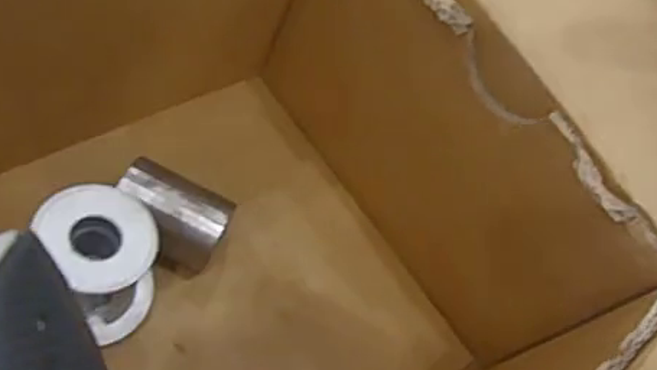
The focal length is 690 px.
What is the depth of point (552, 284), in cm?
31.4
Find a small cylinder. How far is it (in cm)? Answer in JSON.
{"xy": [188, 217], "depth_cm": 31.8}
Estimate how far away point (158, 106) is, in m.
0.35
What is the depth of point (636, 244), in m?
0.27
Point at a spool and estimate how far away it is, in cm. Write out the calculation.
Pixel: (98, 233)
Edge pixels: (69, 187), (134, 285)
Size in the image = √((134 - 69)² + (285 - 187)²) = 118 px
Actual size ≈ 4.9 cm
Distance = focal length · actual size / size in the image = 690 · 4.9 / 118 = 28.7 cm
